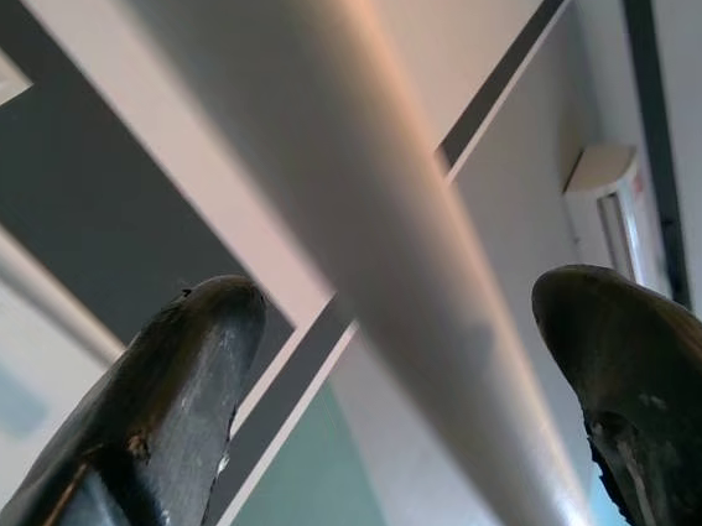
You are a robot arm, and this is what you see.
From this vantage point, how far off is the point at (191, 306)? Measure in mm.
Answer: I'd say 77 mm.
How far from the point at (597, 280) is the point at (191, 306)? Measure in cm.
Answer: Approximately 6.5 cm.
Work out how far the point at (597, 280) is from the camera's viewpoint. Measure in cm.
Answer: Somewhere near 8.1 cm.
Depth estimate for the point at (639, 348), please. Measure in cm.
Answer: 7.0 cm or so.
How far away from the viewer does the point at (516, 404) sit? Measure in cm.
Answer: The depth is 10.1 cm.
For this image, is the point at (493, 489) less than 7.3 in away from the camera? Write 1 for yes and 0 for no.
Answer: 1
